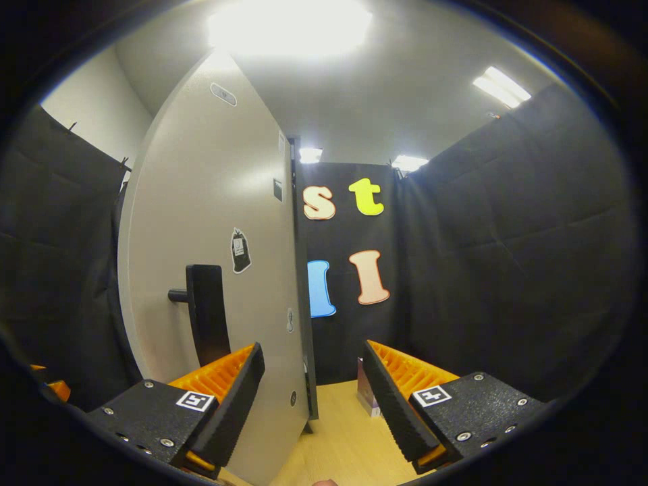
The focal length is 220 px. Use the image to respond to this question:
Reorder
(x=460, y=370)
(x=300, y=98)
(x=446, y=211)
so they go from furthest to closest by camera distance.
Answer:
(x=300, y=98) → (x=446, y=211) → (x=460, y=370)

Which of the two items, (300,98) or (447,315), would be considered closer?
(447,315)

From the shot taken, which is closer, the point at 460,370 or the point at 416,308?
the point at 460,370

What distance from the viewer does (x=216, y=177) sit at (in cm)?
17.7

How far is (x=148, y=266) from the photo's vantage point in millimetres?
91

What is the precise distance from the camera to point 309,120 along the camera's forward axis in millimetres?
2039

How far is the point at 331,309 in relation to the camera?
943 millimetres

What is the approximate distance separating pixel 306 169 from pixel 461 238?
3.105ft

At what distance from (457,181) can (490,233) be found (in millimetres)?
341

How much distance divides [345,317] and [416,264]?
0.47 metres

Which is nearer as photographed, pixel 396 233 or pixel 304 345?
pixel 304 345

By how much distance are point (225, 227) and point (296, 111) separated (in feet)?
7.70

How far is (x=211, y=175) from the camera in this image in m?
0.17

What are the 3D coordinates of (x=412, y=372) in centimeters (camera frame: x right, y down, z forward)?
(4.8, 7.5, 8.5)

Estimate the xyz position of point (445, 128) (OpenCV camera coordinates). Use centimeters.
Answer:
(143.5, -150.2, 185.9)

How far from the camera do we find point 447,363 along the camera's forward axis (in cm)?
70.5

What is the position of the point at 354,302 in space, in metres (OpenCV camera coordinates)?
(0.149, 0.326, 0.991)

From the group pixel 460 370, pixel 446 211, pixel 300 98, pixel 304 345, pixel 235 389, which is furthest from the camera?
pixel 300 98

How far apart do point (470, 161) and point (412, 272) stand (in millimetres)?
712

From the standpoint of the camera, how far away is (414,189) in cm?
114.3

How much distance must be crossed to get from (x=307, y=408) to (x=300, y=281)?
14.02 inches

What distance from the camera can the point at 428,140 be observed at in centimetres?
213.9

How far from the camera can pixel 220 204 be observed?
0.18 m
